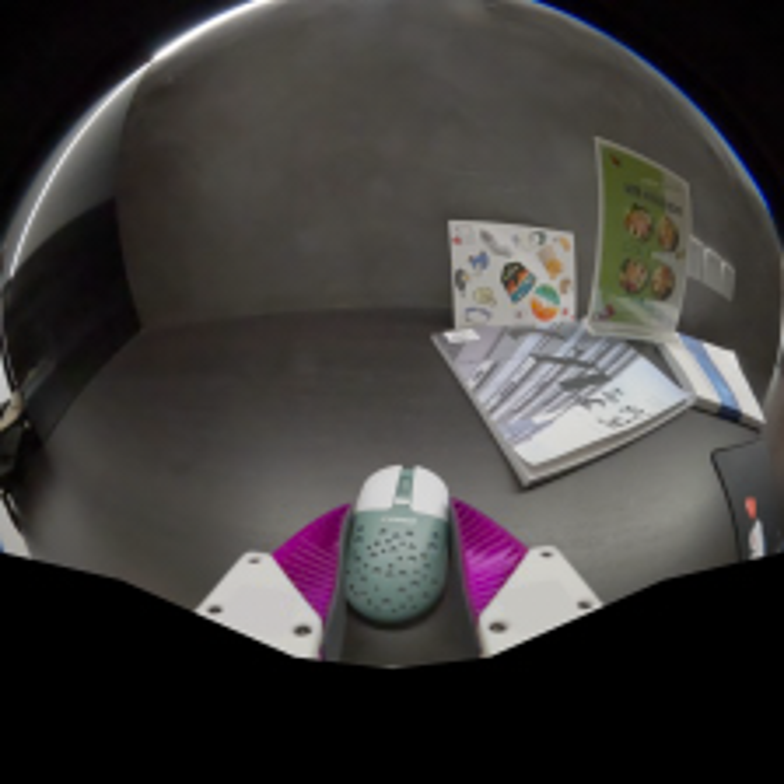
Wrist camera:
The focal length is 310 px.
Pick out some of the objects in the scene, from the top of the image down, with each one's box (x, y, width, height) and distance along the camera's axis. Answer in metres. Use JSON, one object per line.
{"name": "magazine", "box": [448, 220, 130, 106], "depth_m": 0.385}
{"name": "magazine", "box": [434, 322, 259, 164], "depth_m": 0.274}

